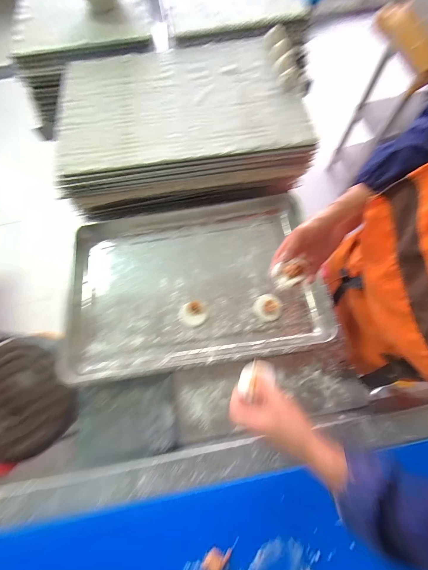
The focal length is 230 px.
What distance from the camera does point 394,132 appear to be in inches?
47.13

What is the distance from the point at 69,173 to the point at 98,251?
18.5 cm

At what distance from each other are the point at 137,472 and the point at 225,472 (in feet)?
0.519

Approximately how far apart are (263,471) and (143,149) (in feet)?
2.258

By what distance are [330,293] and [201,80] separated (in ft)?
2.060

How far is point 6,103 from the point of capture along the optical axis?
1.000 metres

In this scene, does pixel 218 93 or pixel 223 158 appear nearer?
pixel 223 158

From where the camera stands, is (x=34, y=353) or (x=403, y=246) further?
(x=34, y=353)

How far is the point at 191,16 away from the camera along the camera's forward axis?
83.3cm

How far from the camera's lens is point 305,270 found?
41.1 cm

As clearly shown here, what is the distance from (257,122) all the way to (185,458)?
2.397 feet

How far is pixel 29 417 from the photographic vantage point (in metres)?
0.609

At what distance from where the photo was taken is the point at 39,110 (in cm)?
71.8

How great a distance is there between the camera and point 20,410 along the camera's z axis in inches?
24.11

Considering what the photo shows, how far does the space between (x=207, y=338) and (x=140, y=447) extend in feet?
0.802

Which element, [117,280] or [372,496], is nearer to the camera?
[372,496]

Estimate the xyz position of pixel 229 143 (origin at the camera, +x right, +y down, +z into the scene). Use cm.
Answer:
(3.5, -32.5, 54.0)

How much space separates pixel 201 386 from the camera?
503mm

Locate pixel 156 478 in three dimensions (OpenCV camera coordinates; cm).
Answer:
(-10.2, 34.4, 41.2)

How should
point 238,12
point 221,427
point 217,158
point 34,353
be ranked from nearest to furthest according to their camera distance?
1. point 221,427
2. point 217,158
3. point 34,353
4. point 238,12

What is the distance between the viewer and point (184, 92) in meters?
0.601

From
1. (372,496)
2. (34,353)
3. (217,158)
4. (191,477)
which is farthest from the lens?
(34,353)

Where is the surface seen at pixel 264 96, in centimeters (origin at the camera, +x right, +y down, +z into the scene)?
(12.9, -47.7, 59.6)
